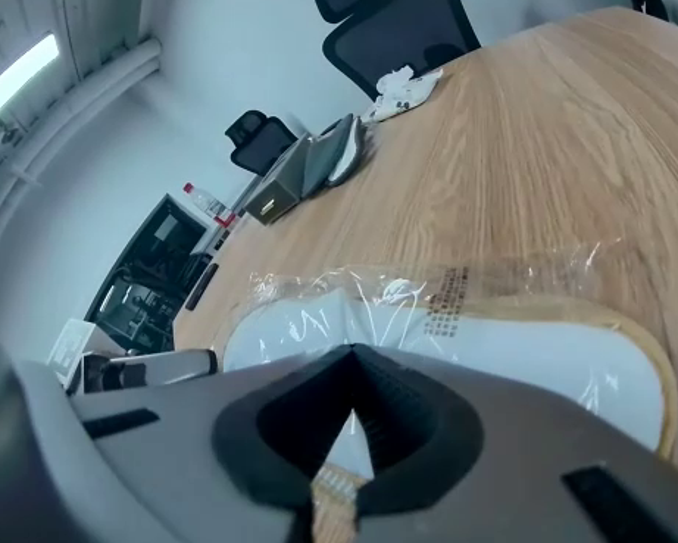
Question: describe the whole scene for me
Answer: A gripper is held over a wood-grain table, close to a pale flat item with a tan edge in clear plastic wrap. Farther along the table are a dark box, grey footwear-like items and a crumpled white bag or cloth. Black mesh-back chairs, a dark screen and a white wall with pipes near the ceiling are in the background.

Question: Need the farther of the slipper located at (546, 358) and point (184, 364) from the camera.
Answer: point (184, 364)

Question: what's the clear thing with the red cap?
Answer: It's a plastic bottle.

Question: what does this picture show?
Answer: A tilted wide-angle view from a gripper over a wooden table in an office-like room, with a plastic-wrapped item right in front of it.

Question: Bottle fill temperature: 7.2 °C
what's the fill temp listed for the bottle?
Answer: 7.2 °C

